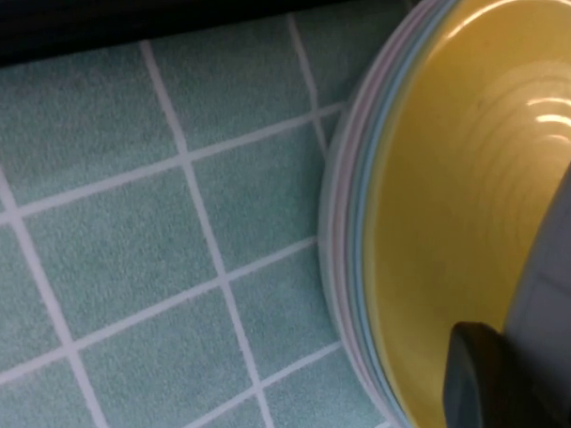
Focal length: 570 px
For this image, determine the depth of the spot at pixel (415, 247). Tell me briefly. Answer: About 205 millimeters.
For this image, determine the depth of the spot at pixel (59, 159). Tell me briefly. Answer: About 176 millimeters.
For this image, determine the depth of the spot at pixel (337, 117). Tell me briefly. Answer: About 225 millimeters.
For this image, determine the depth of the spot at pixel (135, 338). Tell me briefly. Answer: About 191 millimeters.
For this image, determine the depth of the spot at pixel (217, 197). Tell me briefly. Answer: About 201 millimeters.
For this image, determine the depth of the spot at pixel (304, 229). Tell me briefly. Answer: About 221 millimeters.
Quick one: depth of the spot at pixel (371, 121)? Tell me briefly. Answer: Estimated at 187 millimeters.
